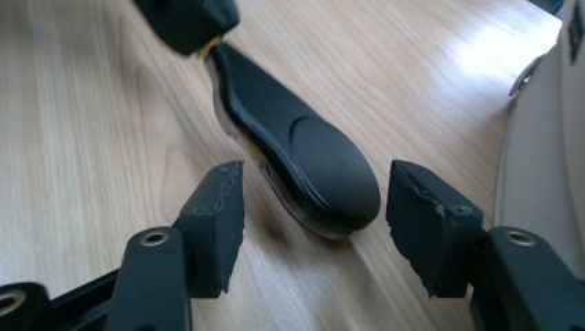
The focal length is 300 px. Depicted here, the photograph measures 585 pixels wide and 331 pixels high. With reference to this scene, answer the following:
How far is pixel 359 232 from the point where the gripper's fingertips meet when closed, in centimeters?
3.2

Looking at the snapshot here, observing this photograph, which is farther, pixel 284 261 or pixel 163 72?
pixel 163 72

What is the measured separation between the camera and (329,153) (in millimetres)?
113

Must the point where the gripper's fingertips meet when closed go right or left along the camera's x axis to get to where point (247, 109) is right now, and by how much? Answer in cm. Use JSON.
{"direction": "left", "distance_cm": 2.4}

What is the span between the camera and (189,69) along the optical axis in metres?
0.168

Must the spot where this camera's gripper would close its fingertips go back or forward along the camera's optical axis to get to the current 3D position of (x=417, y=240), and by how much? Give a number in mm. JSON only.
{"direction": "back", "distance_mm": 32}

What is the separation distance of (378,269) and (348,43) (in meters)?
0.167

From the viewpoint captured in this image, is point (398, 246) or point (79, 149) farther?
point (79, 149)

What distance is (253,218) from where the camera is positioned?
0.121 metres

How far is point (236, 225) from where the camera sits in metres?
0.083

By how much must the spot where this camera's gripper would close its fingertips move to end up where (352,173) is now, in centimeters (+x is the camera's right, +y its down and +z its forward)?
(1.4, -0.4, 0.2)

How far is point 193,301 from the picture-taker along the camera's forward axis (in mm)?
98

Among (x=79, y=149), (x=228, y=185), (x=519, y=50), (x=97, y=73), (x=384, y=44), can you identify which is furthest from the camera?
(x=519, y=50)

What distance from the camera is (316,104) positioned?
6.75 inches

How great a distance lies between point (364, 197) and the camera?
94mm

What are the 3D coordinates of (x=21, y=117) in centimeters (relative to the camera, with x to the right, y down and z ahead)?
(-11.6, -2.0, 12.8)

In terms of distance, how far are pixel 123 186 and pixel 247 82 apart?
2.52 inches

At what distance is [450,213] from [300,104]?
0.233 feet

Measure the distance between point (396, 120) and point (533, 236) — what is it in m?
0.121

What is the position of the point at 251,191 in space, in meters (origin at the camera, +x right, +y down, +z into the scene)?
(-0.017, 0.011, 0.128)

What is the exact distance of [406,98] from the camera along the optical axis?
0.632ft

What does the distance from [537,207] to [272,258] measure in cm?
10.1

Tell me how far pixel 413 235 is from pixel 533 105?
0.451ft

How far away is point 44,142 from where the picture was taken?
12.3 cm

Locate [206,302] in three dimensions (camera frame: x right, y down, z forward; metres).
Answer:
(-0.028, 0.046, 0.099)

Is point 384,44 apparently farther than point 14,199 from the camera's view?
Yes

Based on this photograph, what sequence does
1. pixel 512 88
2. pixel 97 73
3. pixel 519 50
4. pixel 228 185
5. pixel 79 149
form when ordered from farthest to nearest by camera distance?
pixel 519 50
pixel 512 88
pixel 97 73
pixel 79 149
pixel 228 185
